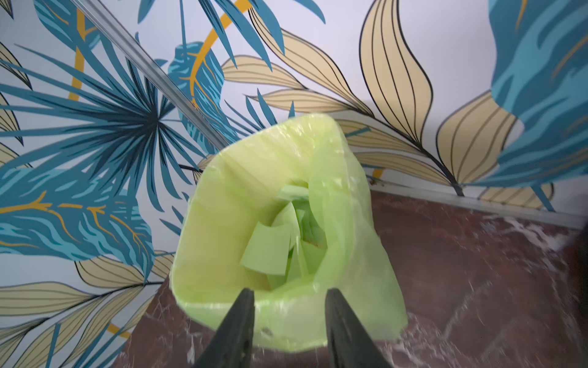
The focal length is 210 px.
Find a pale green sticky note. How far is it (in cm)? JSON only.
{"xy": [264, 258], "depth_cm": 32.3}
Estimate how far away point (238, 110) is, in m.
0.531
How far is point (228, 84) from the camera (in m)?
0.466
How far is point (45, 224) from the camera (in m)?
0.444
